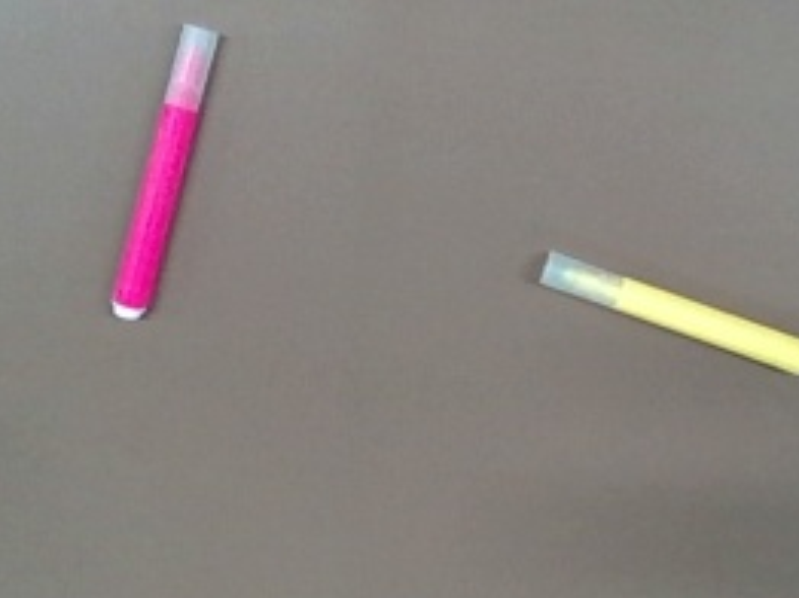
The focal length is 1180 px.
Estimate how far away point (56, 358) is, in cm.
54.2
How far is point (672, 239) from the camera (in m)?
0.532
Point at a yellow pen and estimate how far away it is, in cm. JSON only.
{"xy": [571, 276], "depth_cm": 53.0}
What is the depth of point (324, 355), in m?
0.542
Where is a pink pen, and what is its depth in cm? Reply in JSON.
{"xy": [144, 245], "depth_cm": 52.1}
